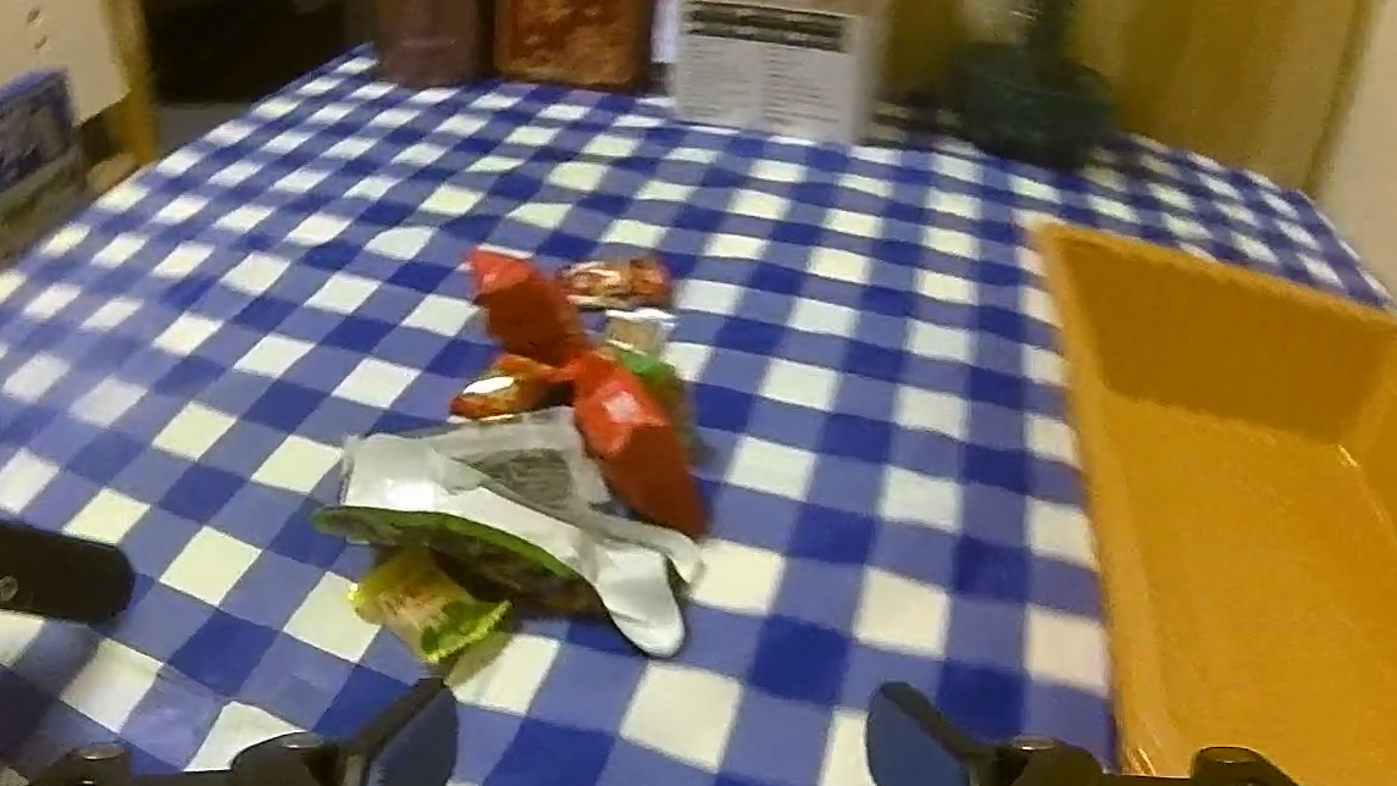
Estimate depth: the cloth at (259, 303).
(A) 24 centimetres
(B) 9 centimetres
(C) 41 centimetres
(D) 14 centimetres
Answer: C
What's the z-distance of the orange plastic tray at (1336, 584) from the camera?
(A) 28 centimetres
(B) 13 centimetres
Answer: A
What is the distance between the camera and the green packet at (402, 594)?
(A) 27 centimetres
(B) 52 centimetres
(C) 102 centimetres
(D) 198 centimetres
Answer: A
Is the green packet at (402, 594) more than 6 centimetres in width?
(A) No
(B) Yes
Answer: A
